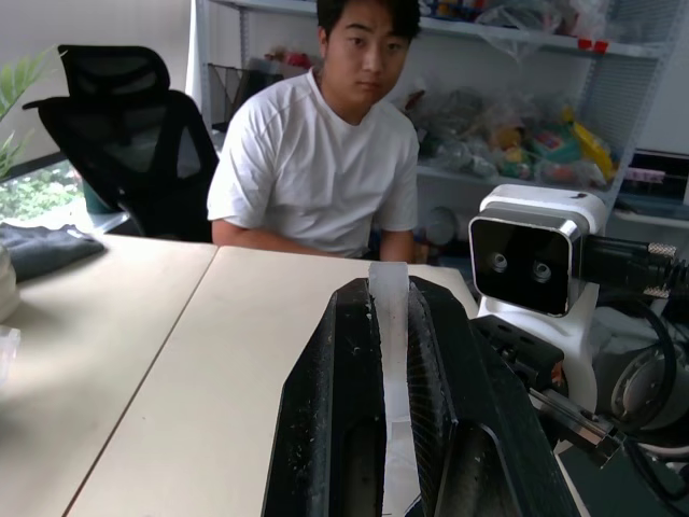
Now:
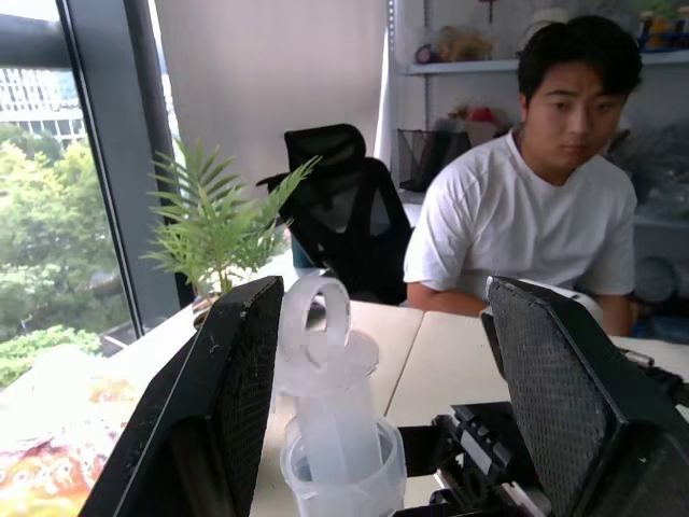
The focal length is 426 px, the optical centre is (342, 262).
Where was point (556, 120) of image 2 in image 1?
[353, 55]
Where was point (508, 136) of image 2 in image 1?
[309, 73]
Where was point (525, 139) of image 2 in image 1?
[325, 75]
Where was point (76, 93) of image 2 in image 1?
out of view
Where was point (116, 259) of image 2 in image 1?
out of view
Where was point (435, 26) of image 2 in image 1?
out of view
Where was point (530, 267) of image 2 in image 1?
[330, 203]
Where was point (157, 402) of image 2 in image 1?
on the gripper
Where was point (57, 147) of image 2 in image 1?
out of view
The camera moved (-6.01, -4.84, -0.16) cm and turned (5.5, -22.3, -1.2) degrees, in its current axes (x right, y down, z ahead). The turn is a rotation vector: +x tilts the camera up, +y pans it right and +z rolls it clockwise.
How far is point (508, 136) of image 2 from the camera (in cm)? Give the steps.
In image 1: (309, 73)
Lens distortion: small
Without the rotation = (309, 73) rotated by (-5.5, 22.3, 1.2) degrees = (481, 114)
Disparity in x = 481 - 508 = -27 px
Pixels from centre = 481 - 342 = 139 px
Depth = (focal length · move right - pixels from centre · move ahead) / disparity = (426 · (-6.01) - 139 · (-0.16)) / (-27) = (-2560.26 - (-22.24)) / (-27) = -2538.02 / (-27) = 94.0 cm
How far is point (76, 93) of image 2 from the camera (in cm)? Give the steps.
In image 1: out of view, so can't triangulate
Depth ≈ 93.3 cm
